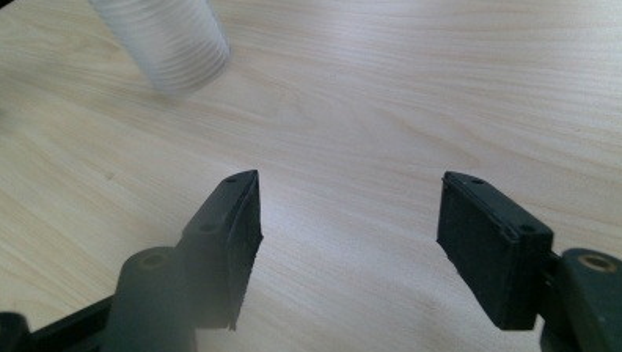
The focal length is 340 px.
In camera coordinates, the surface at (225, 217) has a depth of 7.6 centimetres.
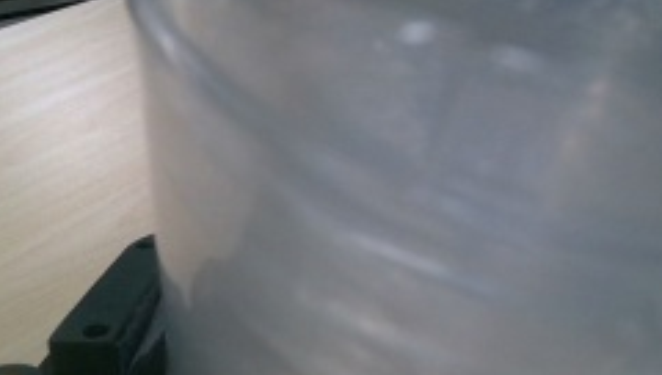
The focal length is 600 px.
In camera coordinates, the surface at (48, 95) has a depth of 31.5 centimetres.
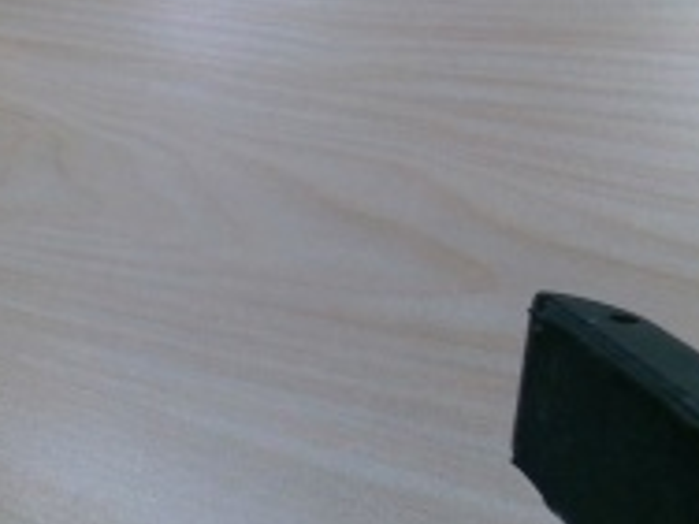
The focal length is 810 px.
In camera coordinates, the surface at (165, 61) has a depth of 22.9 centimetres.
